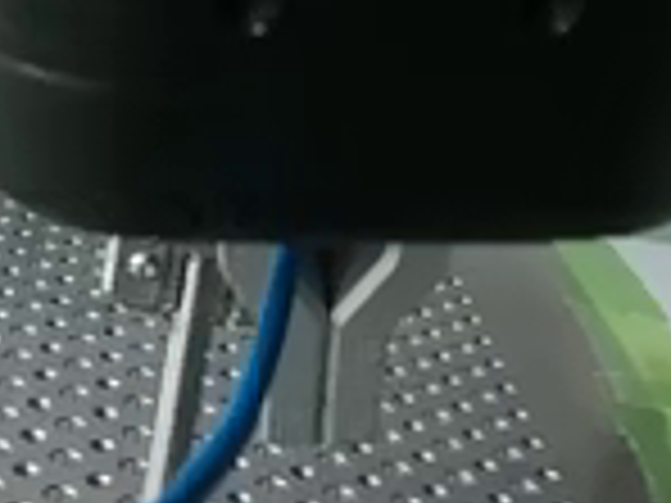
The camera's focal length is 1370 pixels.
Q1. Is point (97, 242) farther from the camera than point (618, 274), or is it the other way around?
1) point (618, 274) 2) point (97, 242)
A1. 1

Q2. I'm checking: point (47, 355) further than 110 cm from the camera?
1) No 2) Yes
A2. 1

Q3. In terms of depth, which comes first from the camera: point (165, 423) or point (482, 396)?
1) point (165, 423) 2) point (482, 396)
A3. 1

